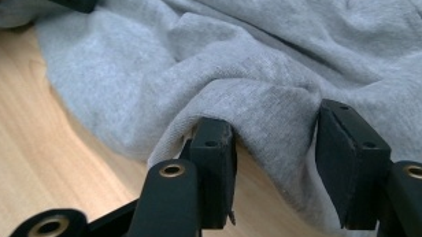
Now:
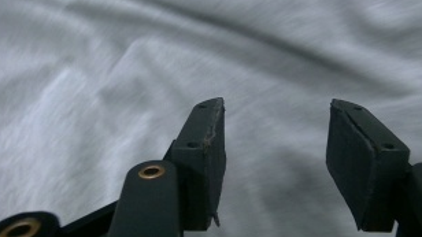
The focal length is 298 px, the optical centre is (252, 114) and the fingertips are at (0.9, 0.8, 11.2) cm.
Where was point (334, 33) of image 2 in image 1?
[319, 33]
